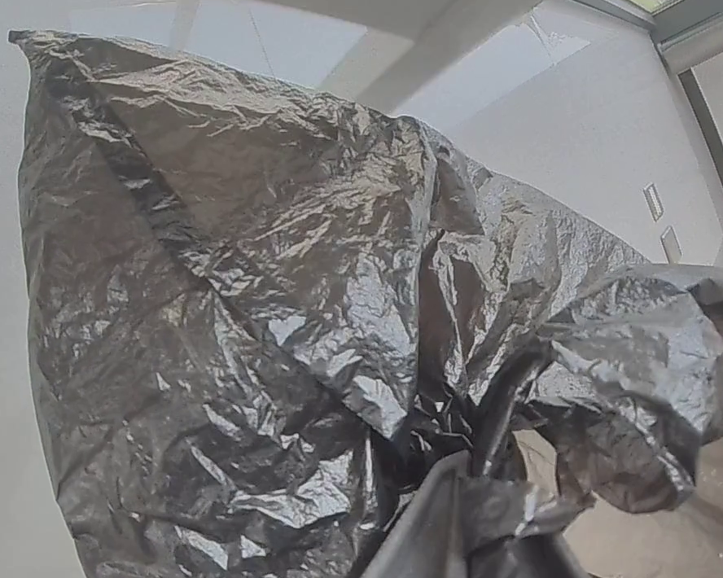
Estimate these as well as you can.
The image puts the spot at (427, 114) at a depth of 63.6 cm.
The image puts the spot at (718, 37) at a depth of 132.3 cm.
The image puts the spot at (624, 206) at a depth of 96.2 cm.
The image puts the spot at (115, 10) at a depth of 40.1 cm.
The image puts the spot at (663, 38) at a depth of 152.7 cm.
